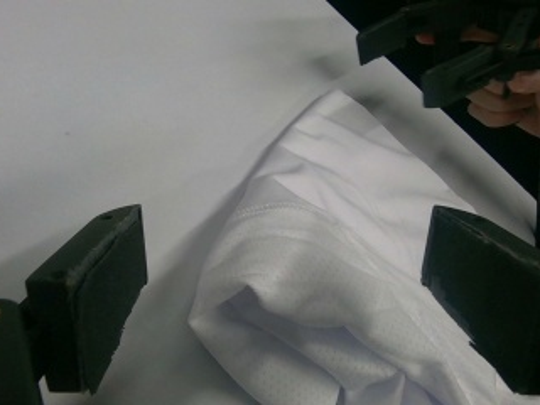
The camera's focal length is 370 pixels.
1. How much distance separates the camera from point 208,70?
~0.214 metres
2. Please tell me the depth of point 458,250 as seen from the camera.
~0.087 metres
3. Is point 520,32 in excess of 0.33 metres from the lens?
no
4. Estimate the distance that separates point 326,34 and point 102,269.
~0.349 metres
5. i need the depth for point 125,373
~0.104 metres
